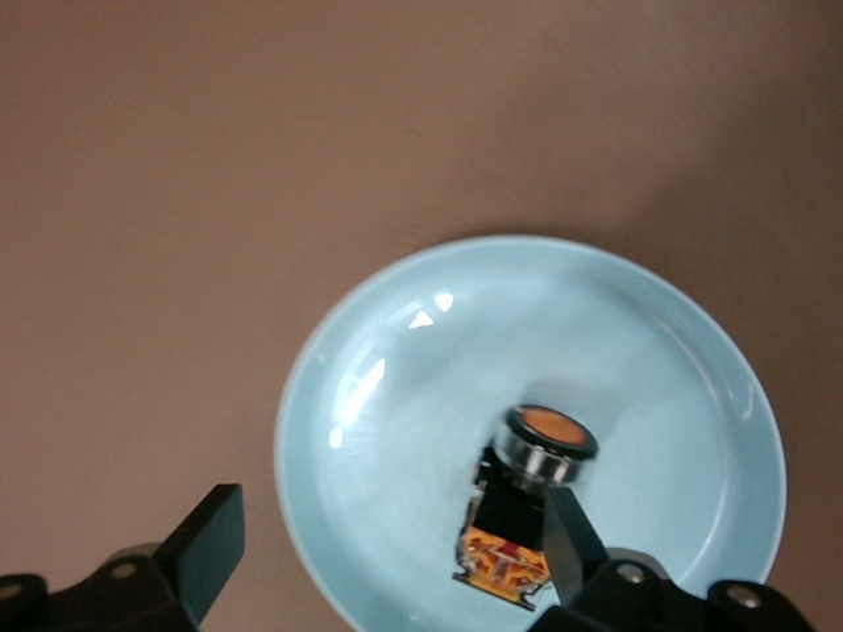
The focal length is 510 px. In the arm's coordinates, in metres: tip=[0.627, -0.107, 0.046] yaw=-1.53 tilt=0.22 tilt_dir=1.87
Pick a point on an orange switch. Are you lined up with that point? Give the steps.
Orange switch: at (524, 500)
Going straight down, the gripper lands at: (422, 459)
Gap right in the image ≈ 0.041 m
Gap up in the image ≈ -0.006 m
Image right, in the arm's axes = (cos(yaw), sin(yaw)) = (cos(-1.53), sin(-1.53)) = (0.041, -0.999)
Image up, in the arm's axes = (-sin(yaw), cos(yaw)) = (0.999, 0.041)
Move = gap right × image right + gap up × image up = 0.041 × (0.041, -0.999) + (-0.006) × (0.999, 0.041) = (-0.004, -0.041) m
New position = tip + move = (0.627, -0.107) + (-0.004, -0.041) = (0.623, -0.148) m
Length of the move = √((-0.004)² + (-0.041)²) = 0.041 m
Lined up (within 0.02 m)? 0.041 ≥ 0.02, so no
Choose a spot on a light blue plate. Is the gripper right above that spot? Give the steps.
Light blue plate: at (394, 395)
Going straight down, the gripper lands at: (422, 459)
Gap right in the image ≈ -0.011 m
Gap up in the image ≈ 0.026 m
Image right, in the arm's axes = (cos(yaw), sin(yaw)) = (cos(-1.53), sin(-1.53)) = (0.041, -0.999)
Image up, in the arm's axes = (-sin(yaw), cos(yaw)) = (0.999, 0.041)
Move = gap right × image right + gap up × image up = -0.011 × (0.041, -0.999) + 0.026 × (0.999, 0.041) = (0.026, 0.012) m
New position = tip + move = (0.627, -0.107) + (0.026, 0.012) = (0.653, -0.095) m
Length of the move = √(0.026² + 0.012²) = 0.029 m
Lined up (within 0.02 m)? 0.029 ≥ 0.02, so no
